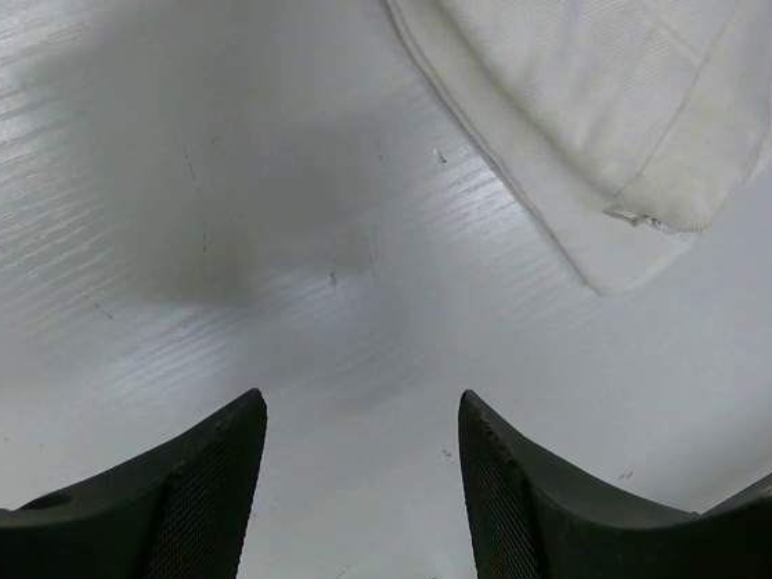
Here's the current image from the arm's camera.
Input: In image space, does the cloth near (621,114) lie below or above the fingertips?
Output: Above.
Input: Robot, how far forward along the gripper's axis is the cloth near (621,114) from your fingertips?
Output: 0.065 m.
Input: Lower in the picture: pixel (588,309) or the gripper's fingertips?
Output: The gripper's fingertips.
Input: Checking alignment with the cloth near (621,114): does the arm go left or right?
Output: Right.
